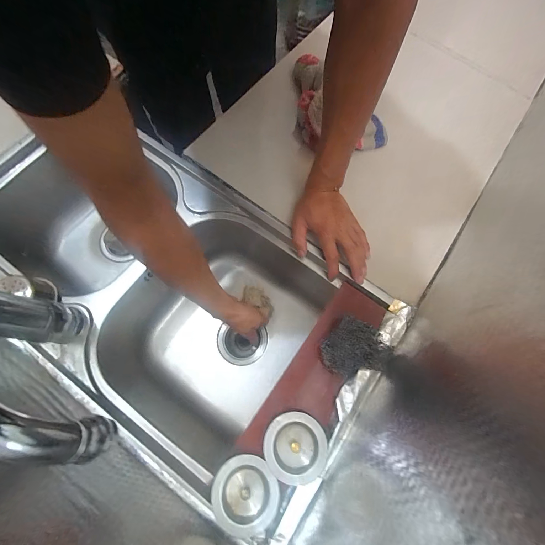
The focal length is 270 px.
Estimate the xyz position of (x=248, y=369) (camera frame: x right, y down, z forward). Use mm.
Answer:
(-56, 223, 614)

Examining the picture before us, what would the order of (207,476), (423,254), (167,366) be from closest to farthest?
1. (207,476)
2. (423,254)
3. (167,366)

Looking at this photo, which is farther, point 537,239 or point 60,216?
point 60,216

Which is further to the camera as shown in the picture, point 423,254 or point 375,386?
point 423,254

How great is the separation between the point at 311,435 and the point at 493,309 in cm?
27.7

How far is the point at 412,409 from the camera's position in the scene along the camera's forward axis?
0.368 meters

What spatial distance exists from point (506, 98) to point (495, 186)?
1.036 ft

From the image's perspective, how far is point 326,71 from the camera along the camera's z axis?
1.168ft

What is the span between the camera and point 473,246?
15.59 inches

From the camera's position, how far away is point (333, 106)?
14.41 inches

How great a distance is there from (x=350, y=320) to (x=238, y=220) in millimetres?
261

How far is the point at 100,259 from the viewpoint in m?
0.633

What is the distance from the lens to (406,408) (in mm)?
374

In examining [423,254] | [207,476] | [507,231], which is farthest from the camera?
[423,254]

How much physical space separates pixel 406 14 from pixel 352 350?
404mm

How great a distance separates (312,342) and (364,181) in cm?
42.3

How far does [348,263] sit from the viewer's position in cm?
44.4

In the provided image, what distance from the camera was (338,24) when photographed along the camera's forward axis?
0.320 meters

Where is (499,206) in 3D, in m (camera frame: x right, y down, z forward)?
(0.356, -0.104, 0.421)

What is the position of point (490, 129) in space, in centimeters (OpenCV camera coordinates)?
(51.2, -33.6, 62.9)

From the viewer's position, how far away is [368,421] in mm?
385

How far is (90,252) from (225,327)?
0.362 metres

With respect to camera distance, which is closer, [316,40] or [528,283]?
[528,283]
